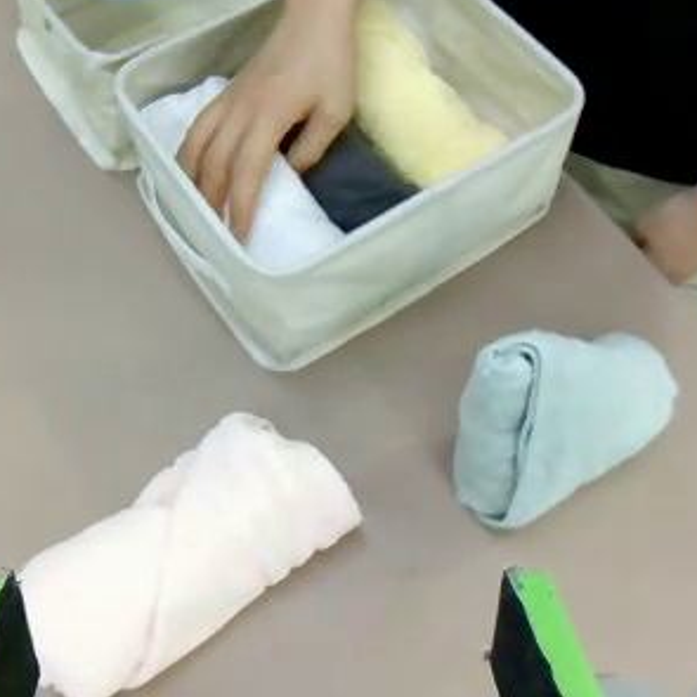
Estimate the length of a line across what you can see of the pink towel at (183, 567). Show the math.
Physical size ≈ 9.3 cm
Endpoints: (135, 501), (223, 622)
Apparent size = √((223 - 135)² + (622 - 501)²) = 150 px
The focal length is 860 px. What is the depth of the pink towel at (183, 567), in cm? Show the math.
Depth = focal length × physical size / apparent size = 860 × 9.3 / 150 = 53.3 cm
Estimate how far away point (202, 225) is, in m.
0.550
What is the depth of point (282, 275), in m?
0.503
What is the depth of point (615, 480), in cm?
59.1
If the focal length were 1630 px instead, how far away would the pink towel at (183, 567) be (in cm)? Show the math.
Depth = focal length × physical size / apparent size = 1630 × 9.3 / 150 = 101.1 cm
